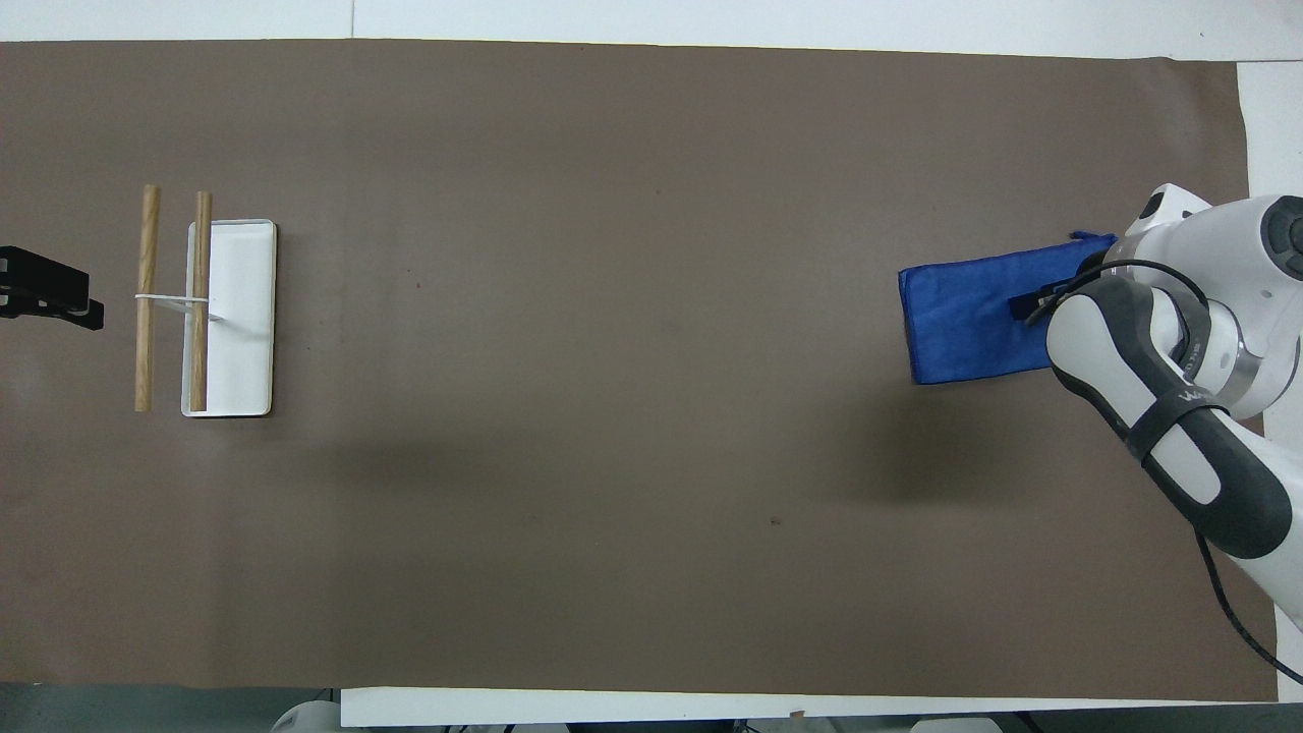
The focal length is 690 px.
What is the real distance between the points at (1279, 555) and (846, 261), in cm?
52.9
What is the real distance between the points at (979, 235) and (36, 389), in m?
1.175
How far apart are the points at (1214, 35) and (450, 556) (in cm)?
117.0
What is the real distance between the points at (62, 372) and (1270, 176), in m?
1.524
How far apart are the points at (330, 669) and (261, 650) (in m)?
0.085
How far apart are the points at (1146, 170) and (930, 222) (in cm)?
28.3
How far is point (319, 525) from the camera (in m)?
0.826
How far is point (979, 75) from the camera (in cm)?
88.4
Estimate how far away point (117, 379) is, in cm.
84.8
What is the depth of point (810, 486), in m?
0.841
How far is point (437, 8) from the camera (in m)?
0.891
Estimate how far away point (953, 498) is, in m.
0.843
